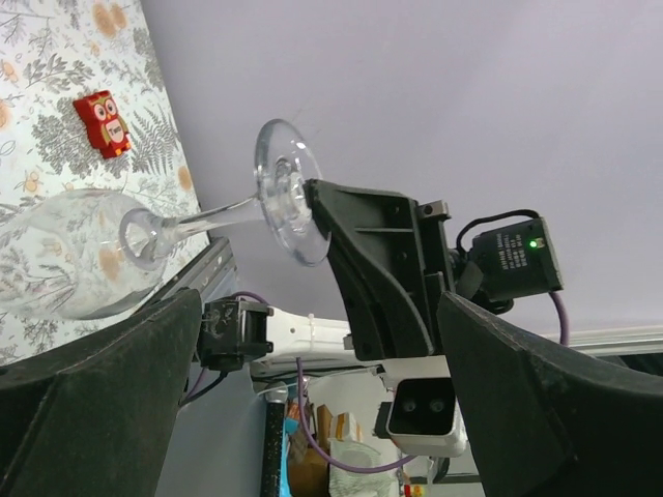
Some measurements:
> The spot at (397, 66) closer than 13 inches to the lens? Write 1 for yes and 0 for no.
0
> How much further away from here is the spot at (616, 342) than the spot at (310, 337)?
8.0 inches
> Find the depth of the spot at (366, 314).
9.7 inches
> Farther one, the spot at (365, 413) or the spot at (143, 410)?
The spot at (365, 413)
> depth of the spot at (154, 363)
4.3 inches
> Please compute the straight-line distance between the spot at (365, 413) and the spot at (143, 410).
116.5 inches
